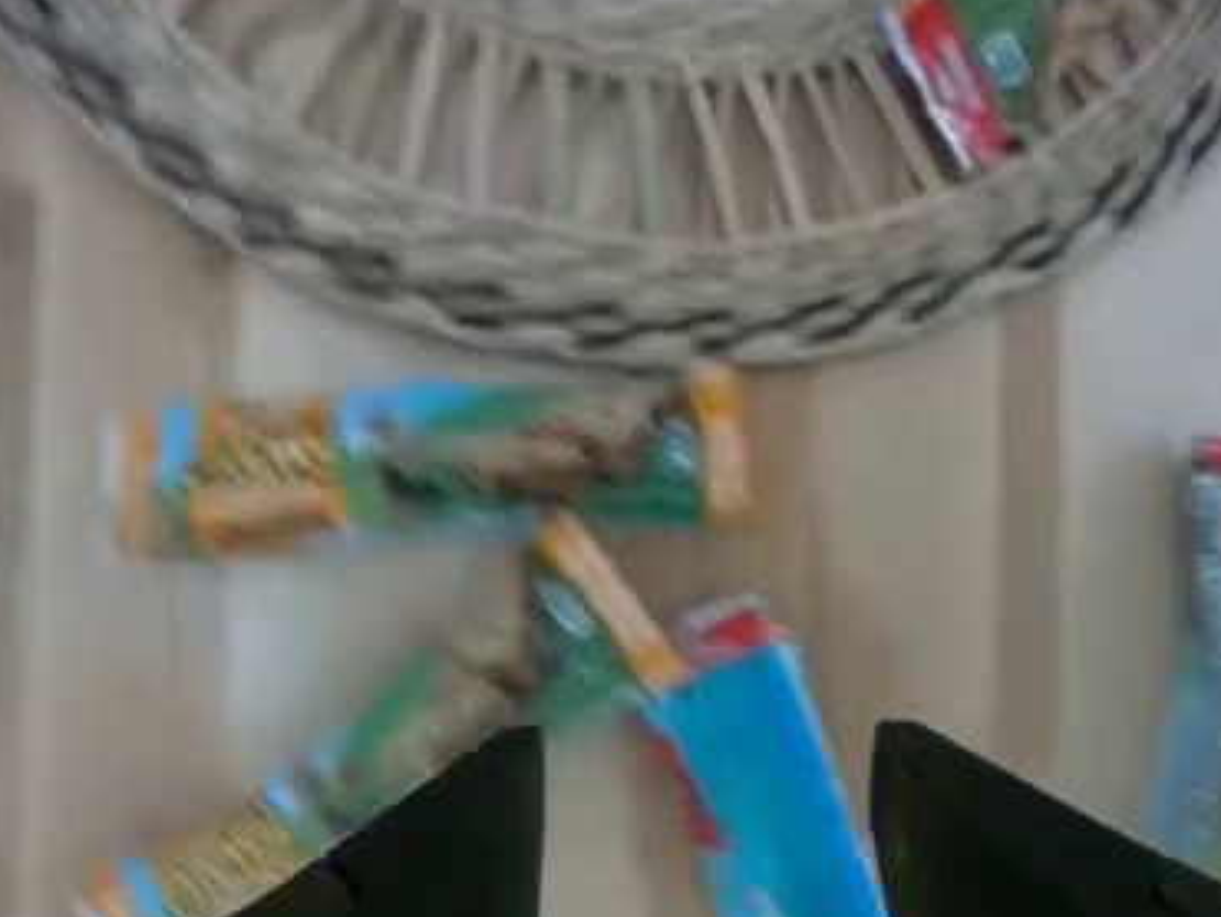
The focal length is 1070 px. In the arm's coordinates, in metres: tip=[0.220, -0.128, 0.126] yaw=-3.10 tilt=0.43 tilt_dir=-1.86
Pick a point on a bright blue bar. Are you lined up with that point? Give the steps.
Bright blue bar: pixel (783, 905)
Going straight down, the gripper lands at: (586, 712)
Gap right in the picture ≈ 0.045 m
Gap up in the picture ≈ -0.044 m
Picture right, in the arm's axes = (cos(yaw), sin(yaw)) = (cos(-3.10), sin(-3.10)) = (-0.999, -0.042)
Picture up, in the arm's axes = (-sin(yaw), cos(yaw)) = (0.042, -0.999)
Move = gap right × picture right + gap up × picture up = 0.045 × (-0.999, -0.042) + (-0.044) × (0.042, -0.999) = (-0.047, 0.042) m
Target = tip + move = (0.220, -0.128) + (-0.047, 0.042) = (0.173, -0.086) m
Length of the move = √((-0.047)² + 0.042²) = 0.063 m
Lined up (within 0.02 m)? 0.063 ≥ 0.02, so no
